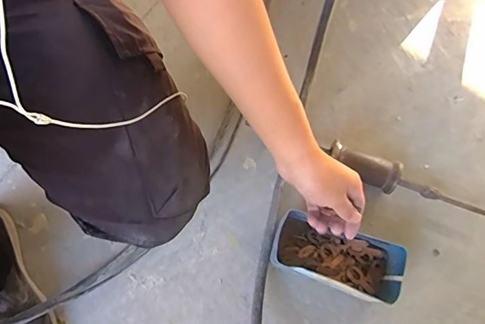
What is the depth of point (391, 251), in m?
0.544
